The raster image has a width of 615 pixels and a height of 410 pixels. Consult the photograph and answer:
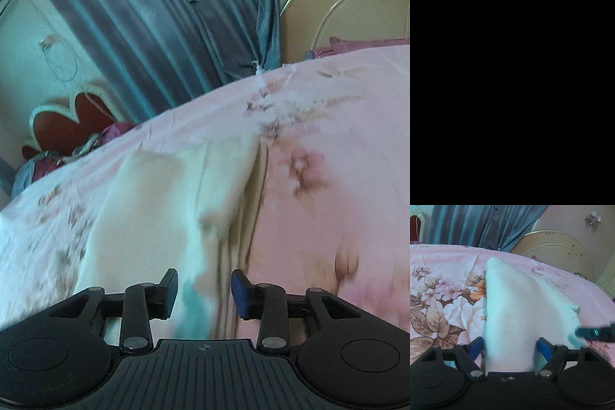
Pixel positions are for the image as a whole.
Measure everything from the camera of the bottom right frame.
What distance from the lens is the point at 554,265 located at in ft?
5.678

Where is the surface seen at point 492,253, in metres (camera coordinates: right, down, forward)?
(-0.076, -0.206, 0.412)

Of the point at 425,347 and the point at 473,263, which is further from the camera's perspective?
the point at 473,263

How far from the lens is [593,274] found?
201.5 cm

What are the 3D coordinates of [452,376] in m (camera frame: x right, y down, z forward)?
(-0.033, 0.038, 0.051)

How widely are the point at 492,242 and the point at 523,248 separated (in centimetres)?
42.3

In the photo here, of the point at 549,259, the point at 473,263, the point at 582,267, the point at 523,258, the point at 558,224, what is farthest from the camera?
the point at 582,267

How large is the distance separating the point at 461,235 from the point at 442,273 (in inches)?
51.79

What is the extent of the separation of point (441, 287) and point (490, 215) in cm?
136.3

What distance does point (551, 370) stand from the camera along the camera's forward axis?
0.203ft

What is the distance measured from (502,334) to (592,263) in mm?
2517

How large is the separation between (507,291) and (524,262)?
1.078 ft

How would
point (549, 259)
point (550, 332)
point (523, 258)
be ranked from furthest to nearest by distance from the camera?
point (549, 259) > point (523, 258) > point (550, 332)

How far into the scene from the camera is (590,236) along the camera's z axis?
4.694ft

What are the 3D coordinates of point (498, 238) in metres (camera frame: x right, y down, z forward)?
(-0.177, -0.891, 1.319)

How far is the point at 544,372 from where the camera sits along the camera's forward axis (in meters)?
0.060

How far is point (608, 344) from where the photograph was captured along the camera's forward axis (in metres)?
0.240

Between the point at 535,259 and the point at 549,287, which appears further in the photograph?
the point at 535,259

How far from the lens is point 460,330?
5.74 inches

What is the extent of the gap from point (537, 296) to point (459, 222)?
4.813 feet

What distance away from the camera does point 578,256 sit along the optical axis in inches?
65.87

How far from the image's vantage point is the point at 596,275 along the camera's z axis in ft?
6.745

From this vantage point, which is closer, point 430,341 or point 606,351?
point 430,341
